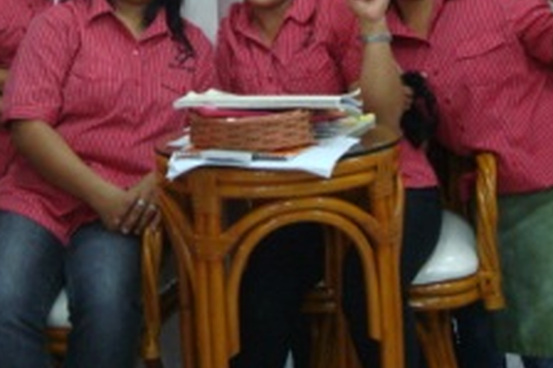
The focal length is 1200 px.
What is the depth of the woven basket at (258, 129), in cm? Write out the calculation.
Opposite edges: (188, 131), (314, 131)
Actual size ≈ 21.2 cm
Size in the image = 314 − 188 = 126 px
Depth = focal length × actual size ÷ size in the image = 1200 × 21.2 ÷ 126 = 201.9 cm
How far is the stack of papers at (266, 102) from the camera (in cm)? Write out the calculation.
Opposite edges: (177, 99), (361, 102)
Actual size ≈ 31.5 cm
Size in the image = √((361 − 177)² + (102 − 99)²) = 184 px
Depth = focal length × actual size ÷ size in the image = 1200 × 31.5 ÷ 184 = 205.4 cm
